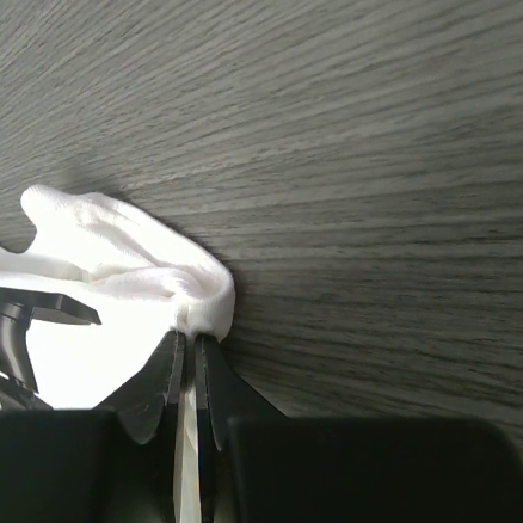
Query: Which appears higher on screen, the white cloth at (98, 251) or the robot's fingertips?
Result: the white cloth at (98, 251)
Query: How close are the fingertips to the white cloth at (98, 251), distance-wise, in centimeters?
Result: about 5.2 centimeters
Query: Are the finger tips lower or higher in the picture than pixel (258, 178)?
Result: lower
